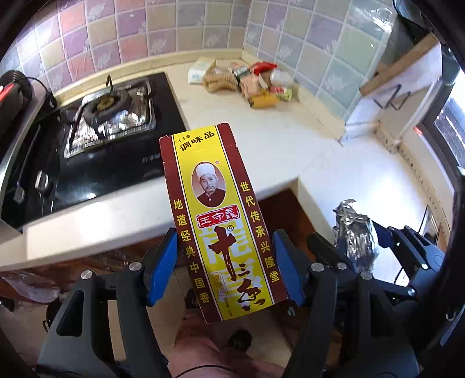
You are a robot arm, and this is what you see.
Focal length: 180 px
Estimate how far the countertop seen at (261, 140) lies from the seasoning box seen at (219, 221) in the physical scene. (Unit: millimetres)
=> 286 mm.
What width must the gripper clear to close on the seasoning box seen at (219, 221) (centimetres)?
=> 5.7 cm.
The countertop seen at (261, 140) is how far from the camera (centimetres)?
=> 36.3 cm.
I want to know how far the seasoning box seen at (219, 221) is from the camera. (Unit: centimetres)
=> 11.4 cm.
